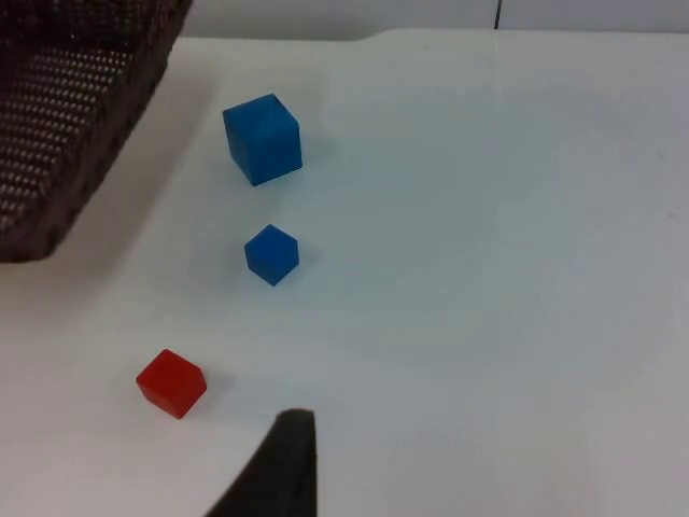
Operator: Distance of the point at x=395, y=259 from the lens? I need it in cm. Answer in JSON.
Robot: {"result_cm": 51.1}
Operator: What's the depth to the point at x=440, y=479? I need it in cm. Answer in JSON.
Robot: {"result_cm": 39.6}
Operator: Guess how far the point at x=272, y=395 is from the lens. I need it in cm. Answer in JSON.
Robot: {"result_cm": 43.6}
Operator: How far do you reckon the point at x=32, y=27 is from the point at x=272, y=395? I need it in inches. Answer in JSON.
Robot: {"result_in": 15.0}
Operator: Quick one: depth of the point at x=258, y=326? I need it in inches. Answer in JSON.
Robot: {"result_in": 18.6}
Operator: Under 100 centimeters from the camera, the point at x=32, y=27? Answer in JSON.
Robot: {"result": true}
